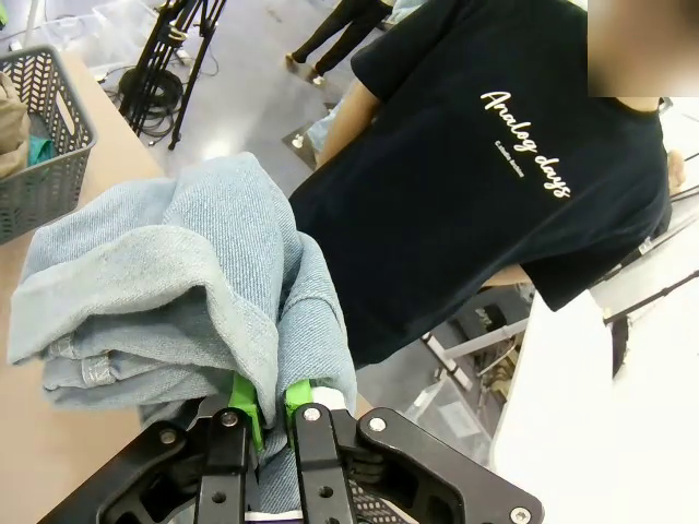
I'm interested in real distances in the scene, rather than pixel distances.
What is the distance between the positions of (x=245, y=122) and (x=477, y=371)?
194.3 cm

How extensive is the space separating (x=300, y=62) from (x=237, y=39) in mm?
504

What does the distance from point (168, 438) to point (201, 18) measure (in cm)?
144.7

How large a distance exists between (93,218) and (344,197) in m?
0.44

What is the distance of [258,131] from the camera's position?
2085mm

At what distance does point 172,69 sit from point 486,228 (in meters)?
2.16

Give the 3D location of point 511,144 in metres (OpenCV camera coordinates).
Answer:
(0.189, -0.146, 0.420)

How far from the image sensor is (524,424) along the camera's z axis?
80.7cm

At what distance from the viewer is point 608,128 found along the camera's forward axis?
0.37 metres

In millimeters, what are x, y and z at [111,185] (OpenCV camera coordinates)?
(-337, -121, 488)

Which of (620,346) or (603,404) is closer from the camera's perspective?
(603,404)

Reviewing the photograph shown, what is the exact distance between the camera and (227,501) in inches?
2.77

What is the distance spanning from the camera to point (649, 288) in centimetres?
216.6

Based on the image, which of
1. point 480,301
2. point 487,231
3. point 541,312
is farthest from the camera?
point 480,301

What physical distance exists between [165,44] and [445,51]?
1.07 meters

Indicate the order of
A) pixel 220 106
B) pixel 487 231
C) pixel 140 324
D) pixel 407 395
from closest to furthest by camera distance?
pixel 140 324, pixel 487 231, pixel 407 395, pixel 220 106

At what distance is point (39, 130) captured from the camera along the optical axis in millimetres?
435

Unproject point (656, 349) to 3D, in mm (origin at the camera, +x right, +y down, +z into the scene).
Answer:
(1762, 456, 1750)

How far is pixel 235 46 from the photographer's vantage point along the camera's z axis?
7.774 ft

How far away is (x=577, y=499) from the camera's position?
0.80m

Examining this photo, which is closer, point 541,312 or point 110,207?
point 110,207

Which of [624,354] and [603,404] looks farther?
[624,354]

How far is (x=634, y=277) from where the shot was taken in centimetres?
242.0
